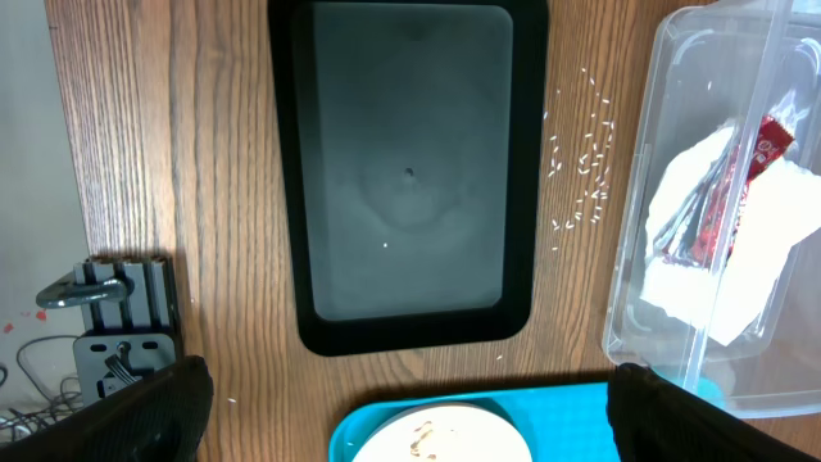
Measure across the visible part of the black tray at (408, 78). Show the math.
Physical span ≈ 20.7 cm
Opposite edges: (284, 177), (538, 177)
Apparent span = 538 - 284 = 254 px
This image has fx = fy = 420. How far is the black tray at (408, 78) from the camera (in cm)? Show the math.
Depth = focal length * physical span / apparent span = 420 * 20.7 / 254 = 34.2 cm
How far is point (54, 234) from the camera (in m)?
0.945
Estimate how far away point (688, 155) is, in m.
0.343
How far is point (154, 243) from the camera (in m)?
0.317
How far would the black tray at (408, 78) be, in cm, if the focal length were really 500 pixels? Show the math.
Depth = focal length * physical span / apparent span = 500 * 20.7 / 254 = 40.7 cm
